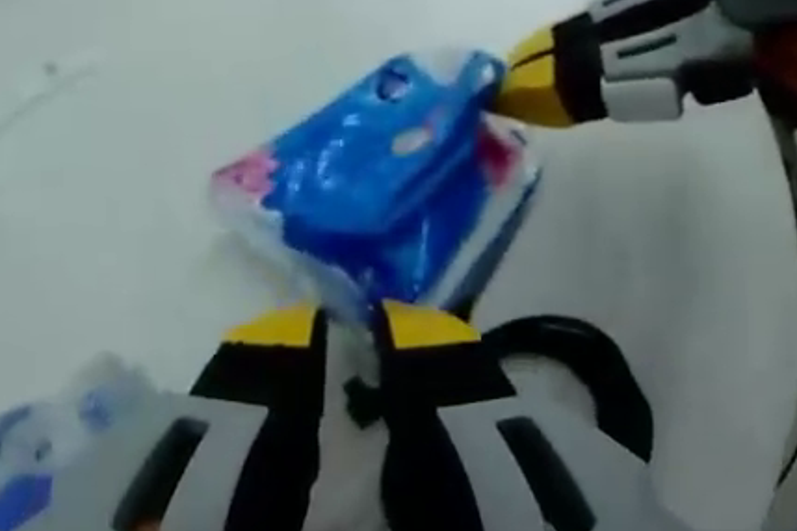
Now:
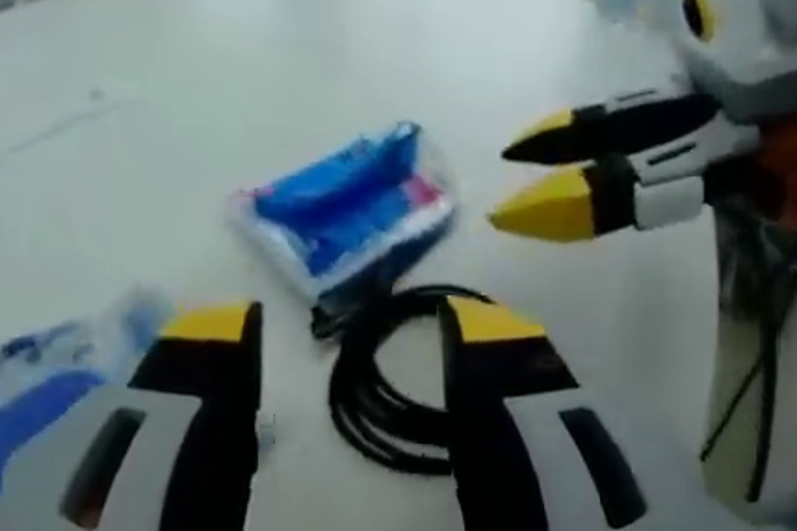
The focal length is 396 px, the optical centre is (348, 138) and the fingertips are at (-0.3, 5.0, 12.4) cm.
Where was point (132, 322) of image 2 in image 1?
[91, 409]
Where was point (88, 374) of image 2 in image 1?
[53, 477]
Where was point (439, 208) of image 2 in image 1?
[522, 179]
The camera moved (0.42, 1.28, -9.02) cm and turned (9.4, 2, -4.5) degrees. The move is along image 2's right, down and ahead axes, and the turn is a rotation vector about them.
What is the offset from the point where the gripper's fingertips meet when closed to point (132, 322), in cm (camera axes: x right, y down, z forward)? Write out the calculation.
Match in image 1: (91, 409)
Lens distortion: too large to triangulate
Estimated depth ≈ 16.6 cm
Right of the camera ≈ -11.1 cm
Down from the camera ≈ 9.5 cm
Offset = (right, down, depth) − fingertips = (-11.1, 9.5, 16.6) − (-0.3, 5.0, 12.4) = (-10.8, 4.5, 4.2) cm
Between the fingers? no
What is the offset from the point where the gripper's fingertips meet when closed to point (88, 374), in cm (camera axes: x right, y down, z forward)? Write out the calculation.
Match in image 1: (53, 477)
Lens distortion: too large to triangulate
Estimated depth ≈ 13.7 cm
Right of the camera ≈ -12.8 cm
Down from the camera ≈ 11.6 cm
Offset = (right, down, depth) − fingertips = (-12.8, 11.6, 13.7) − (-0.3, 5.0, 12.4) = (-12.5, 6.6, 1.3) cm
Between the fingers? no
